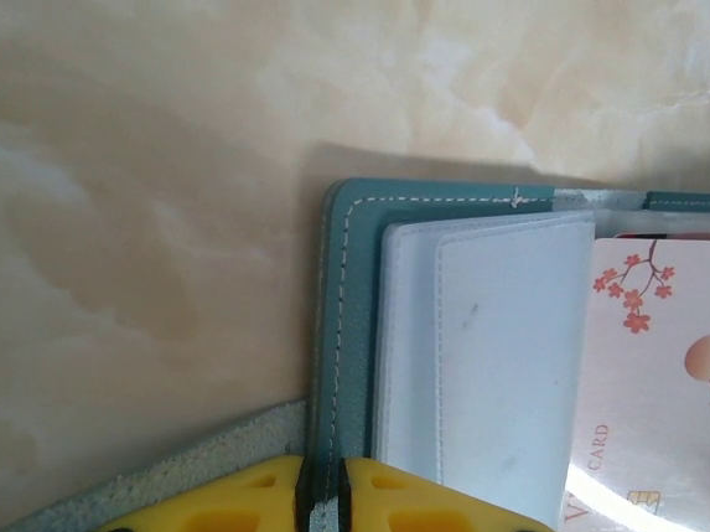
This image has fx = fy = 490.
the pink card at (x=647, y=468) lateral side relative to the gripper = right
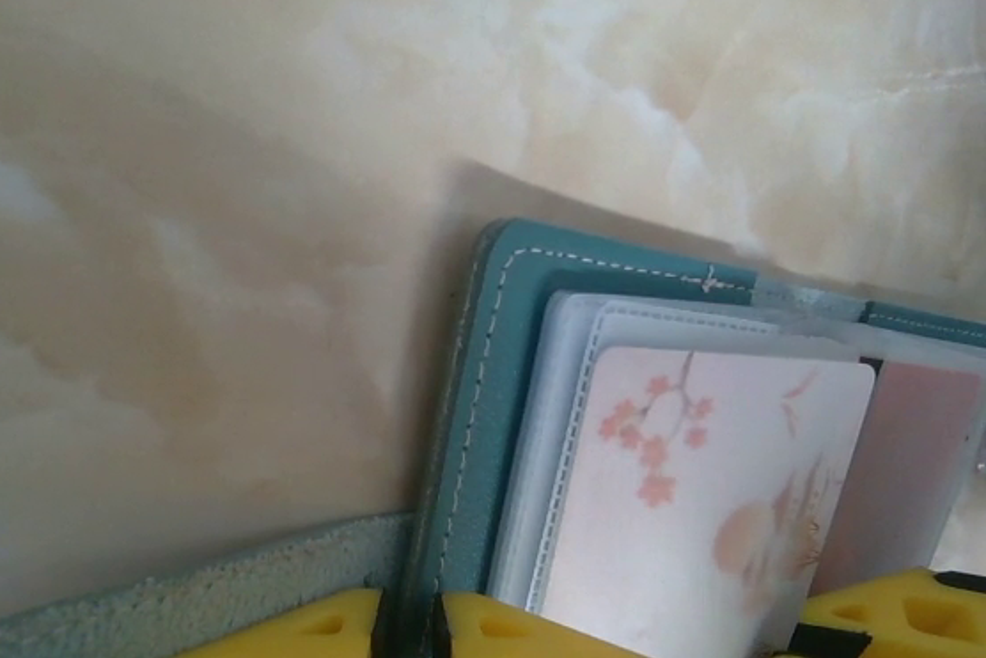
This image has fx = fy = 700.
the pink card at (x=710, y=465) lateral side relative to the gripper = right
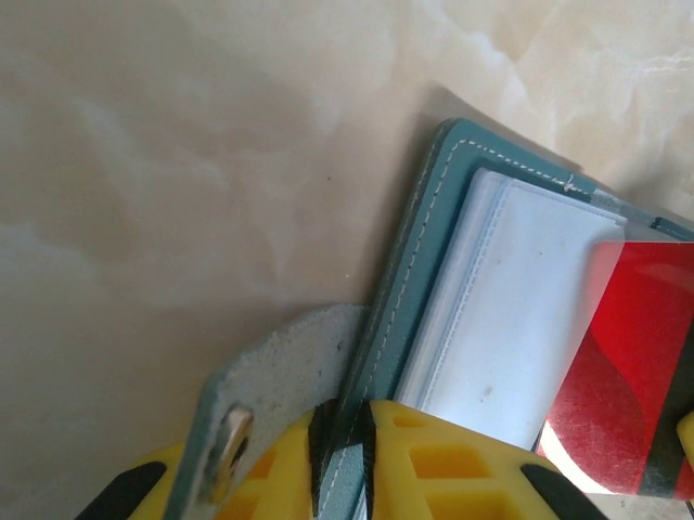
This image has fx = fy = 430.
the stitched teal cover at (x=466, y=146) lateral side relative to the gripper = right
